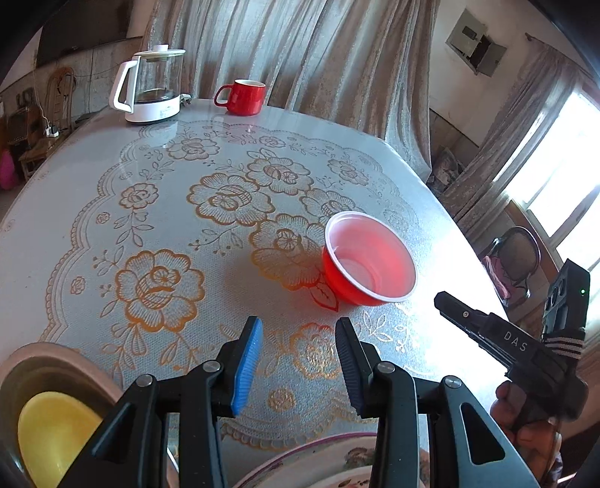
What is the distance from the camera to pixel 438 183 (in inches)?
82.93

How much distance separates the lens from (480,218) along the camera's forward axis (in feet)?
5.726

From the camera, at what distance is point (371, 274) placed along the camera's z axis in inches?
10.89

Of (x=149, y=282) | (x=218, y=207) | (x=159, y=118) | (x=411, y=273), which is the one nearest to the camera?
(x=149, y=282)

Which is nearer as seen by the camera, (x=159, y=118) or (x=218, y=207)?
(x=218, y=207)

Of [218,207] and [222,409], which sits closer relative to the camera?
[222,409]

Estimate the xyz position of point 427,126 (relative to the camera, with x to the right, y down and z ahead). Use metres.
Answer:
(1.065, -1.116, 1.435)

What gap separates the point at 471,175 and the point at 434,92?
90.9 centimetres

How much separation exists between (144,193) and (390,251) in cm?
31.9

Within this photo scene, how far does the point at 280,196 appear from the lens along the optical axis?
0.319m

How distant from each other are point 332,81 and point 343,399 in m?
1.780

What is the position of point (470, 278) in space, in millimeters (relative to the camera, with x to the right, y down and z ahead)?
(355, 34, 378)

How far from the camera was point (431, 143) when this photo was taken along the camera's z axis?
6.565 feet

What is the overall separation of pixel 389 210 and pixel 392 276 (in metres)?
0.200

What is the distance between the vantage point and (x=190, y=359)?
15.8cm

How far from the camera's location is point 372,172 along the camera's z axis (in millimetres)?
487

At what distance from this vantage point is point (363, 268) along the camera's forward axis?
279mm

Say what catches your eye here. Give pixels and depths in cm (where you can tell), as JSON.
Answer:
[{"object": "red mug", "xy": [244, 97], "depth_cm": 43.3}, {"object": "red bowl", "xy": [369, 258], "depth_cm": 27.6}, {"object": "patterned table cover", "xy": [157, 240], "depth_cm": 21.1}, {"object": "floral plate", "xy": [300, 454], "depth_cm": 11.0}, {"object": "glass kettle", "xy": [151, 89]}, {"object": "steel basin", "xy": [49, 366]}]
